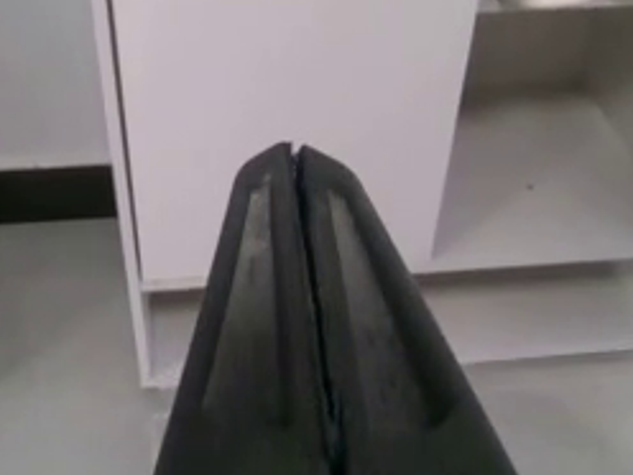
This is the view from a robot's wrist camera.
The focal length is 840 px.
The distance from the camera to the spot at pixel 37,136 comes out to 836 mm.
Seen from the camera, the spot at pixel 588,259 lies at a depth of 698 mm.
Relative to the spot at pixel 305,82, the spot at pixel 618,80 is further back by 257 mm.
